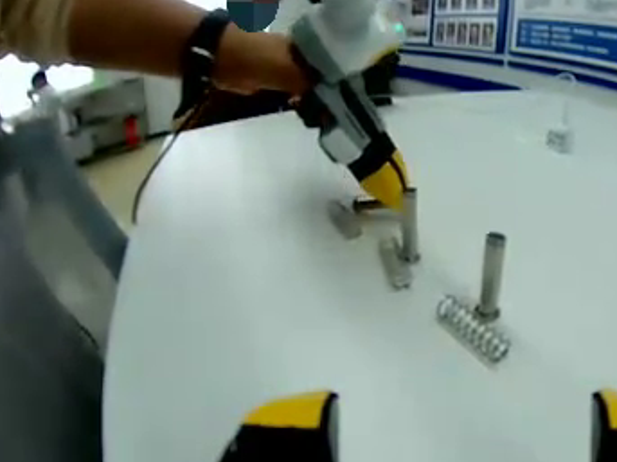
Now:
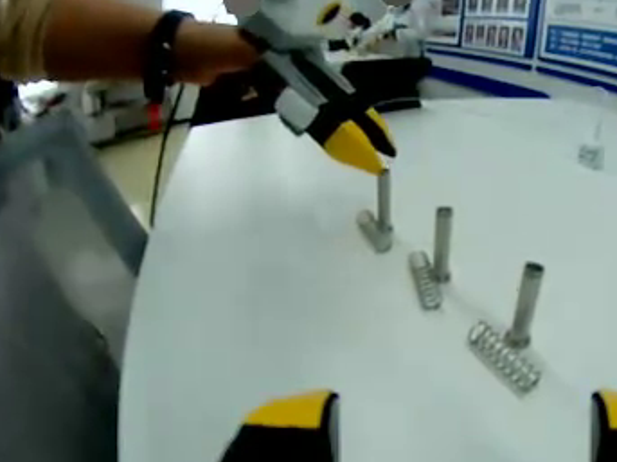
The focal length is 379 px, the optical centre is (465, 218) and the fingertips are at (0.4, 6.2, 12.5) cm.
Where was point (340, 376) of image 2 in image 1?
[331, 370]
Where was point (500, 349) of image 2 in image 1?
[470, 322]
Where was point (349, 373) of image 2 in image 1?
[338, 364]
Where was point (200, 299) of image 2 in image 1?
[182, 295]
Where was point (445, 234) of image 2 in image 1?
[411, 214]
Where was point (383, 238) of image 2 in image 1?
[353, 225]
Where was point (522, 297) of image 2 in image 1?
[487, 267]
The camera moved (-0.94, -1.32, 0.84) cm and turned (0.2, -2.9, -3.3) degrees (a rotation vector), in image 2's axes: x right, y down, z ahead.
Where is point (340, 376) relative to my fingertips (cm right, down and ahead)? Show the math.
Match in image 1: (331, 370)
Lens distortion: too large to triangulate
Estimated depth ≈ 19.0 cm
Right of the camera ≈ -7.0 cm
Down from the camera ≈ 8.8 cm
From the fingertips = (right, down, depth) - fingertips = (-7.0, 8.8, 19.0) - (0.4, 6.2, 12.5) = (-7.4, 2.6, 6.5) cm
Between the fingers? no
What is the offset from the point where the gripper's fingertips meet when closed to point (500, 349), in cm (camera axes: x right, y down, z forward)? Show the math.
Match in image 1: (470, 322)
Lens distortion: too large to triangulate
Estimated depth ≈ 21.1 cm
Right of the camera ≈ 2.0 cm
Down from the camera ≈ 7.7 cm
From the fingertips = (right, down, depth) - fingertips = (2.0, 7.7, 21.1) - (0.4, 6.2, 12.5) = (1.6, 1.5, 8.6) cm
Between the fingers? no
